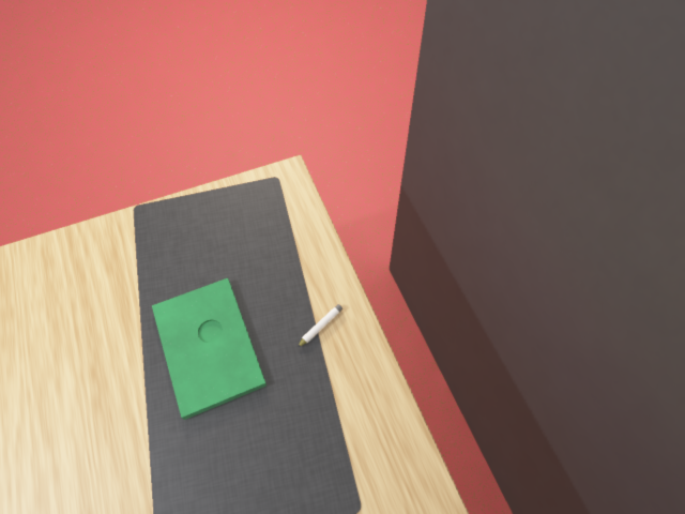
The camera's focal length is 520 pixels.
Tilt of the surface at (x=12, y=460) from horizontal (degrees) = 0
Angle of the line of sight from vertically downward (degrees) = 30
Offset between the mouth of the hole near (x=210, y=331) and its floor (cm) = 0.5
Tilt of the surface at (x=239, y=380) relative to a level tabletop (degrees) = 0
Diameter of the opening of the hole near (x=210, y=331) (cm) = 3.9
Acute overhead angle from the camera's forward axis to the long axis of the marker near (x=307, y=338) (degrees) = 45
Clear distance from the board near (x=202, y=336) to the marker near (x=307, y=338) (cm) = 6.5
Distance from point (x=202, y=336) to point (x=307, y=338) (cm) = 16.6
